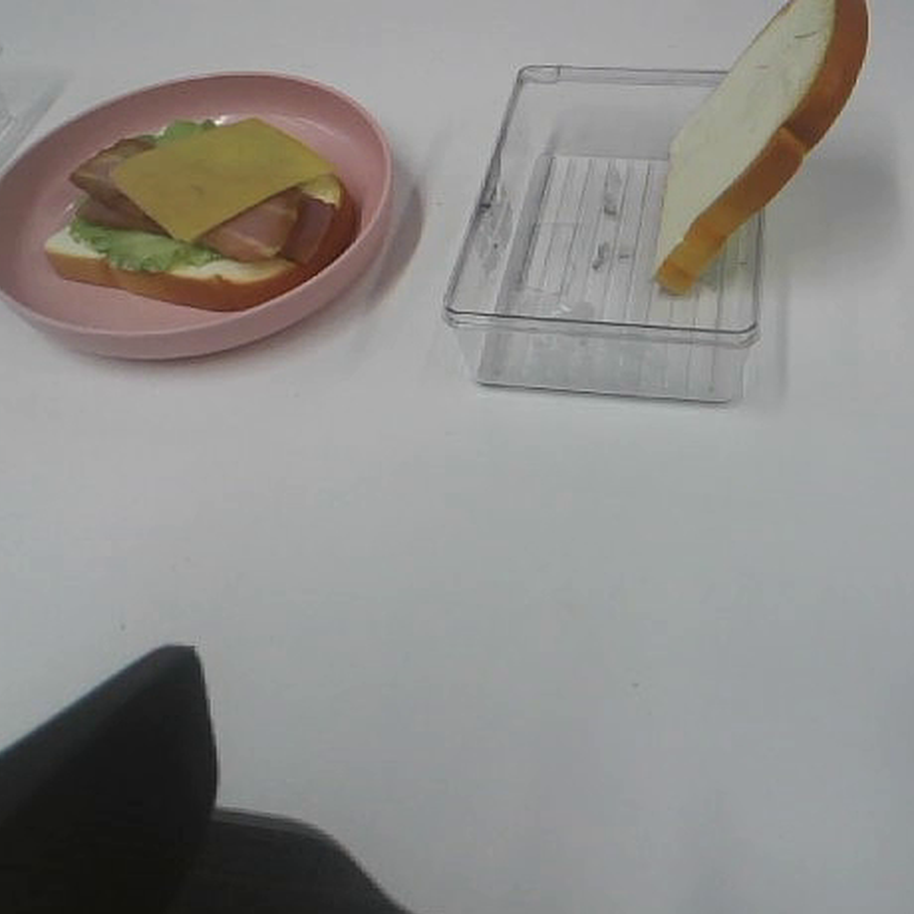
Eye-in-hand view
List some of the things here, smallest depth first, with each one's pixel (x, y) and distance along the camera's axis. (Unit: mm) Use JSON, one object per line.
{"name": "white bread slice", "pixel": [785, 90], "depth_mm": 413}
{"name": "pink ham slice", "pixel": [259, 233], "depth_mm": 468}
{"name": "white bread slice", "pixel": [223, 285], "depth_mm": 468}
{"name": "open-faced sandwich", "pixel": [209, 215], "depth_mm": 476}
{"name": "green lettuce leaf", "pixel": [124, 249], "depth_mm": 479}
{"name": "clear plastic container", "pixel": [553, 287], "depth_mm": 488}
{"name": "yellow cheese slice", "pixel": [191, 185], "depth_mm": 490}

